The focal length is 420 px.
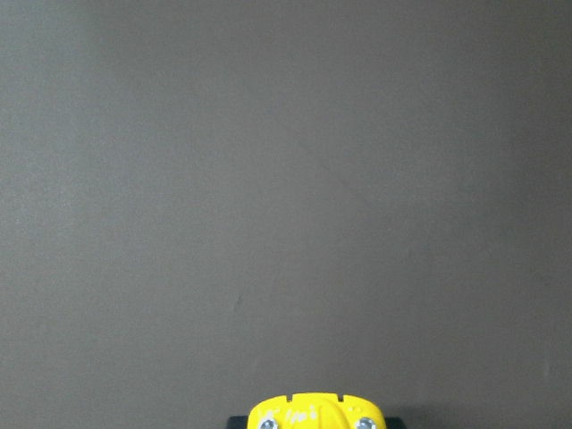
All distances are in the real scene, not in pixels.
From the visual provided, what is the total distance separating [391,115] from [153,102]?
0.439 ft

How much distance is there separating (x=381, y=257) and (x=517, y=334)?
7.6cm

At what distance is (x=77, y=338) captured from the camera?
8.35 inches

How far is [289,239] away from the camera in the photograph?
218mm

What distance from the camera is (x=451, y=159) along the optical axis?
223 mm

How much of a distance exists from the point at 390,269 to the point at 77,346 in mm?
164

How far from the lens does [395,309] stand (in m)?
0.21

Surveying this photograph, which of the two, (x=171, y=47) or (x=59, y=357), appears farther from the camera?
(x=171, y=47)

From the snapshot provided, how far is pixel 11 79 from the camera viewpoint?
0.24 m

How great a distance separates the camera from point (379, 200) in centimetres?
22.0

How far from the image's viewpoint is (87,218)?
0.734 ft

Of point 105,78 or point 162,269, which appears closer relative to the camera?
point 162,269

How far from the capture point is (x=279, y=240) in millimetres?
218

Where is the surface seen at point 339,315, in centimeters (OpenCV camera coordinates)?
(2.7, 5.0, 21.0)

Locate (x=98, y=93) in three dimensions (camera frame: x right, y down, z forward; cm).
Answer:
(-10.7, -7.1, 23.8)

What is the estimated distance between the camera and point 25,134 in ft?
0.77

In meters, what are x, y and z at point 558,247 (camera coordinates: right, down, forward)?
(0.139, 0.015, 0.213)

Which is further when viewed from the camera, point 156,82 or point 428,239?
point 156,82

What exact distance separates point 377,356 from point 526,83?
0.17 metres

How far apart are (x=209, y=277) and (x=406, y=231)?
10.5 cm

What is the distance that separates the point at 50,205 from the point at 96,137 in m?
0.04
